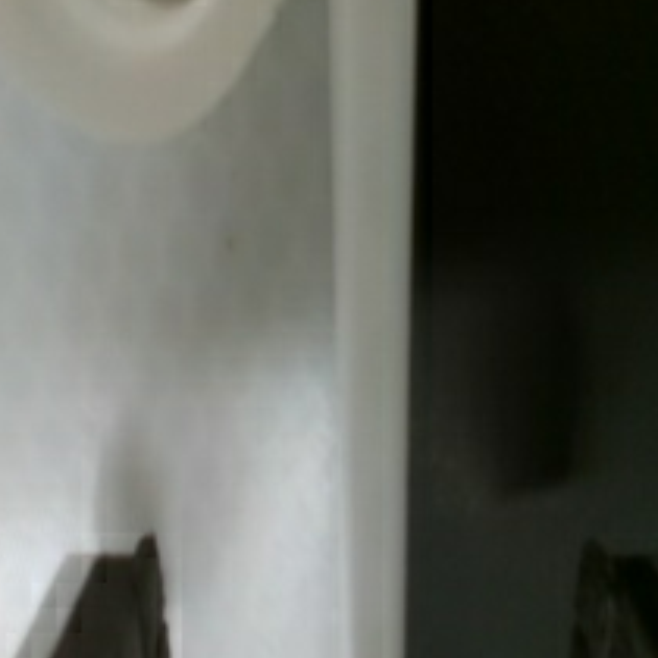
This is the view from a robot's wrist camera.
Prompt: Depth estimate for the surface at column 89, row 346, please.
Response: 8.2 centimeters

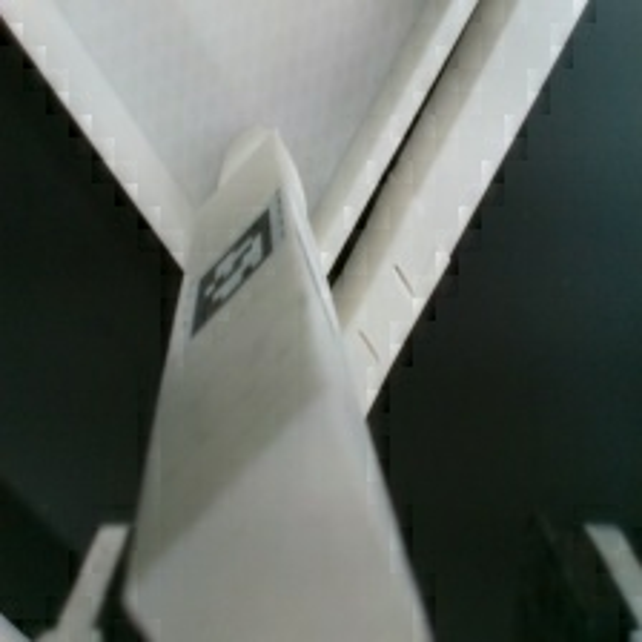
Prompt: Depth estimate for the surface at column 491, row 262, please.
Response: 21.2 centimeters

